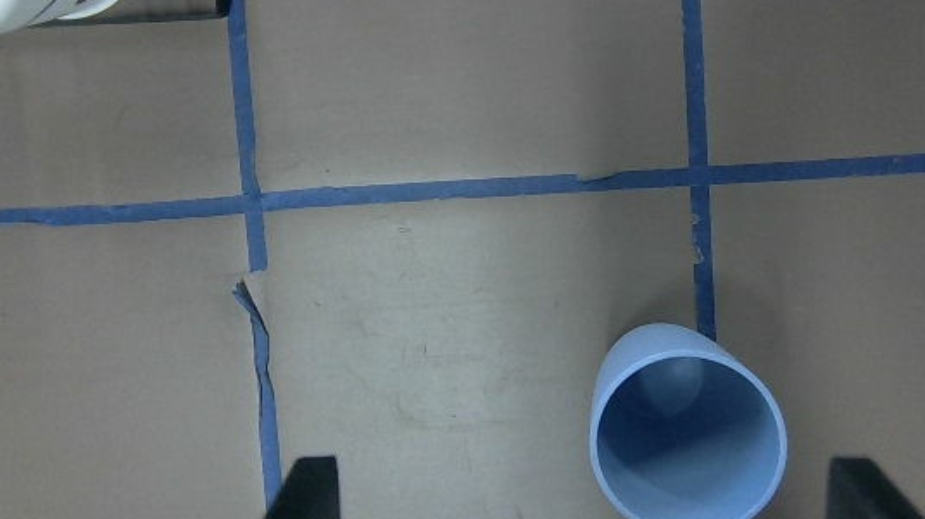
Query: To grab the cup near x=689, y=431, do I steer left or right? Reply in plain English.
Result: Looks like right.
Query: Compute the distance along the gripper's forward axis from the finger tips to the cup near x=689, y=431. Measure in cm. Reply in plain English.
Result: That'd be 24.3 cm.
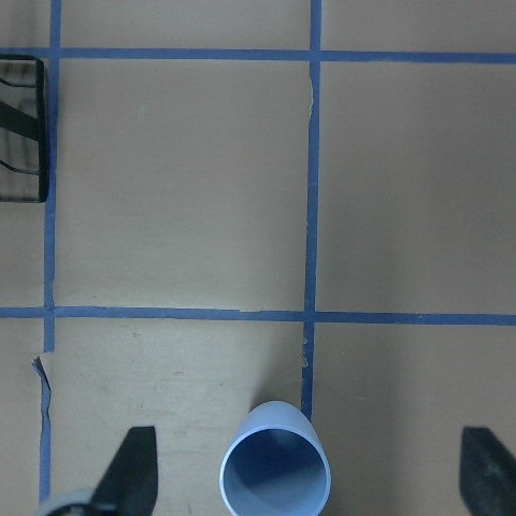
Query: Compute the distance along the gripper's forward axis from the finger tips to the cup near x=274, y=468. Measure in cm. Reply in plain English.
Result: That'd be 26.6 cm.
